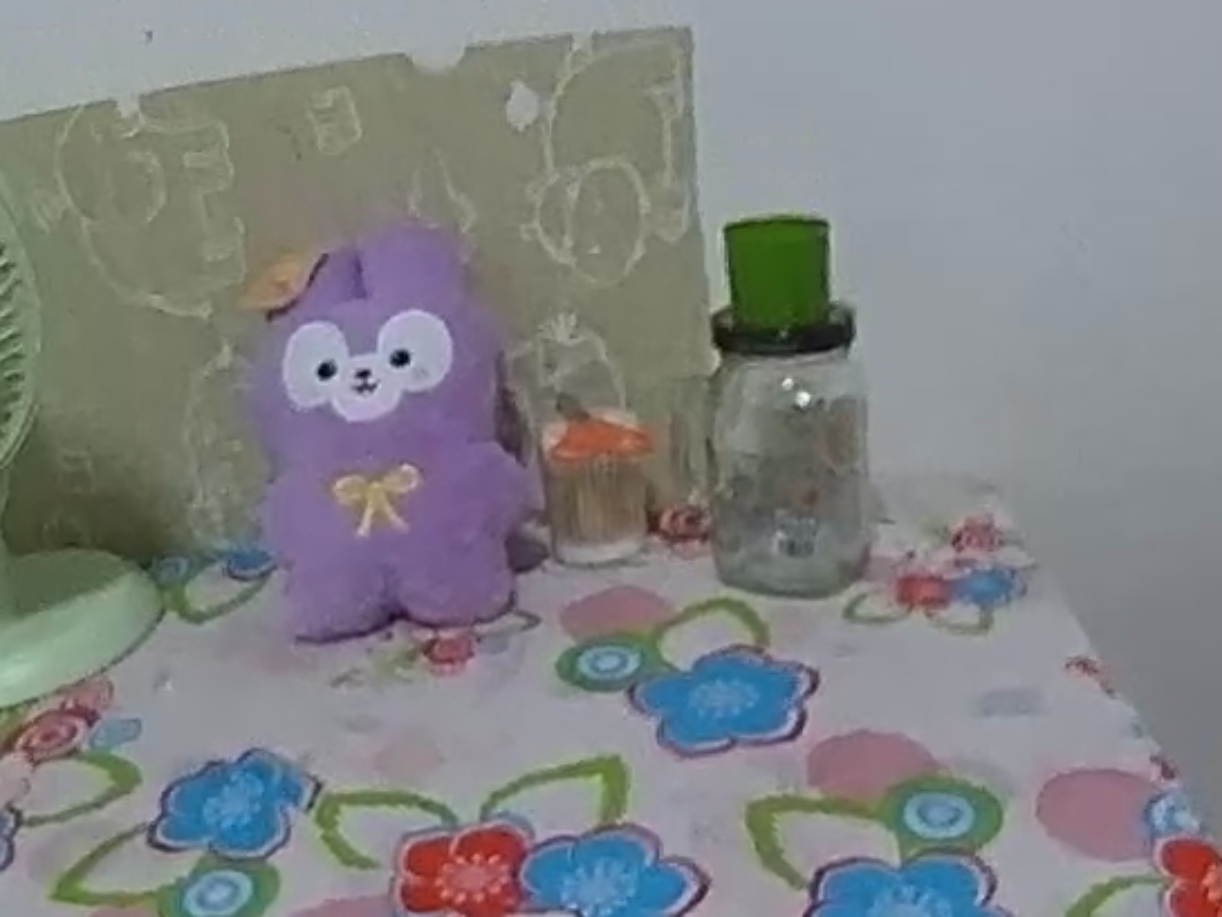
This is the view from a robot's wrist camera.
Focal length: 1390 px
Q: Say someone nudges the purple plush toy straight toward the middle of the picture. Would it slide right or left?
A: Right.
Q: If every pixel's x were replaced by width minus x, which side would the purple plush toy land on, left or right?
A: Right.
